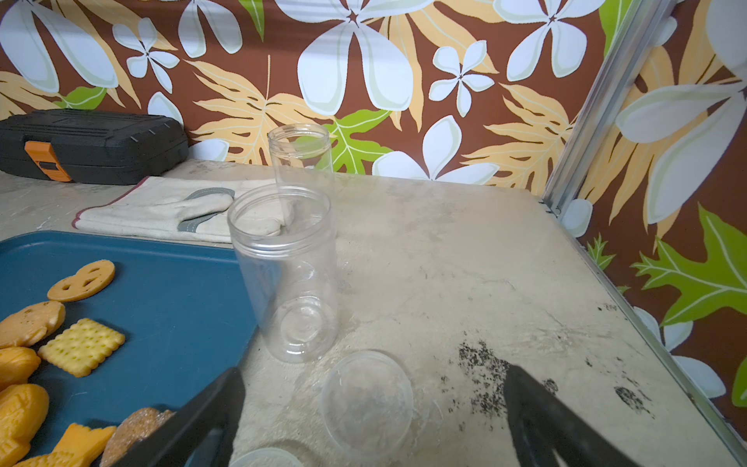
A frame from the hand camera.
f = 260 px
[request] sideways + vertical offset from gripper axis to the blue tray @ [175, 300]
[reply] 7.3 inches left and 2.9 inches down.
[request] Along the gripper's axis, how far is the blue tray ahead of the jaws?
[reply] 5.1 inches.
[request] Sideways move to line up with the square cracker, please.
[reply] 8.7 inches left.
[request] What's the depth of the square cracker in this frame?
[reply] 7.9 inches.
